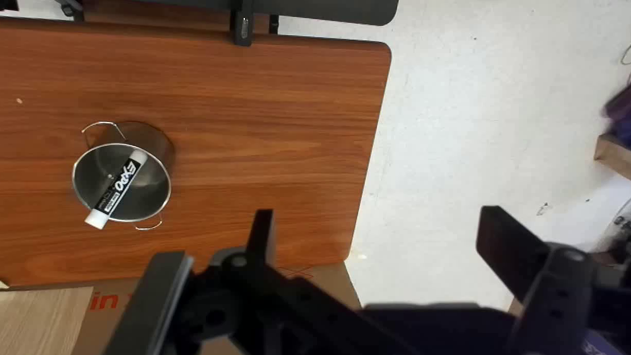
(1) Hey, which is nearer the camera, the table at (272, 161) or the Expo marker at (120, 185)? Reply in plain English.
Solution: For the table at (272, 161) versus the Expo marker at (120, 185), closer to the camera is the Expo marker.
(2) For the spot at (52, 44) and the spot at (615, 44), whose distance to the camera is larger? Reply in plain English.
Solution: Checking the spot at (52, 44) against the spot at (615, 44), the farther from the camera turns out to be the spot at (615, 44).
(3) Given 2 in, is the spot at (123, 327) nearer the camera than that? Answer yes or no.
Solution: no
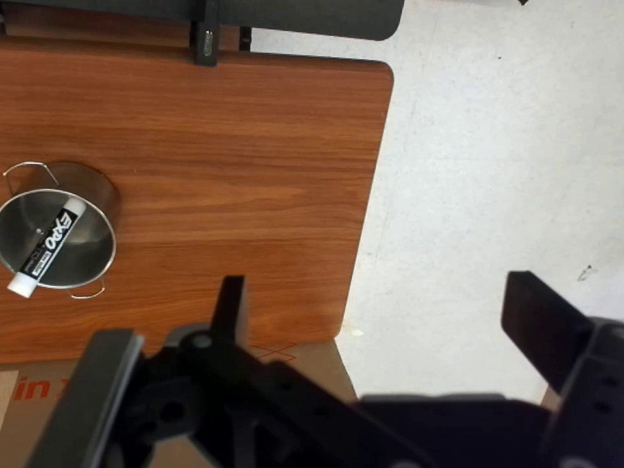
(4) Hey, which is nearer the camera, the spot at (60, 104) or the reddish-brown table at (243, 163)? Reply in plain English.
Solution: For the spot at (60, 104) versus the reddish-brown table at (243, 163), closer to the camera is the spot at (60, 104).
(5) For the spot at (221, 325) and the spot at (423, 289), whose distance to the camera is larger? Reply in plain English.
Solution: Checking the spot at (221, 325) against the spot at (423, 289), the farther from the camera turns out to be the spot at (423, 289).
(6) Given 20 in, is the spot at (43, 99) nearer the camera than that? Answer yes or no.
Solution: yes
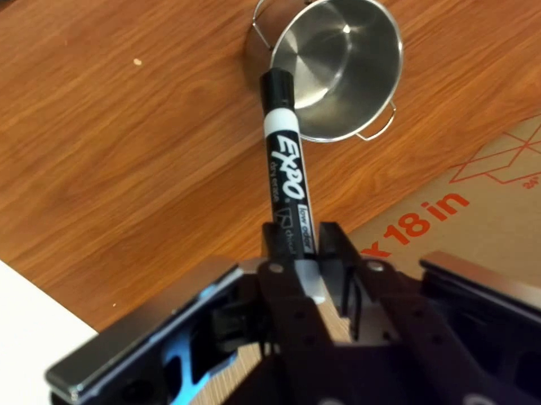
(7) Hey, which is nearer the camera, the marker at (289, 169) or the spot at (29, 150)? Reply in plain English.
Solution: For the marker at (289, 169) versus the spot at (29, 150), closer to the camera is the marker at (289, 169).
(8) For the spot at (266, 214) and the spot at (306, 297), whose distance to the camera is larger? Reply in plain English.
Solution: Checking the spot at (266, 214) against the spot at (306, 297), the farther from the camera turns out to be the spot at (266, 214).
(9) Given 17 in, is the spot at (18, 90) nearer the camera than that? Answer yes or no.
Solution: yes
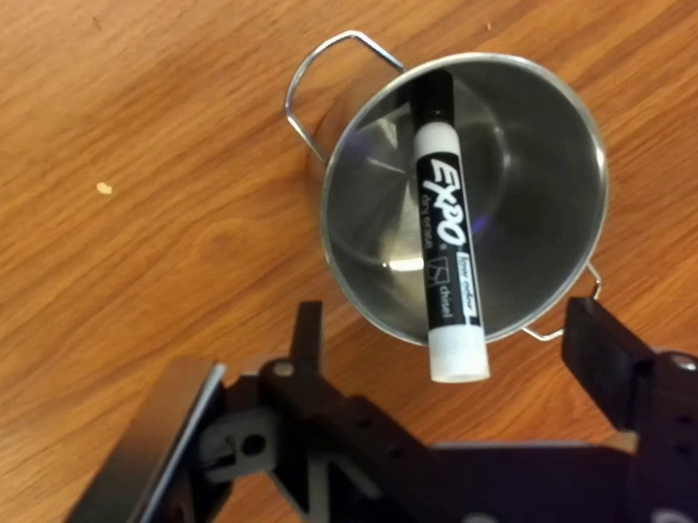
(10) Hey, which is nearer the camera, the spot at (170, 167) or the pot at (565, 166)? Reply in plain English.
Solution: For the spot at (170, 167) versus the pot at (565, 166), closer to the camera is the pot at (565, 166).
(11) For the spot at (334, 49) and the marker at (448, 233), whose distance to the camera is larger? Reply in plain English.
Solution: Checking the spot at (334, 49) against the marker at (448, 233), the farther from the camera turns out to be the spot at (334, 49).
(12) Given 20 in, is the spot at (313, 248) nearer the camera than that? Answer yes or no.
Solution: yes
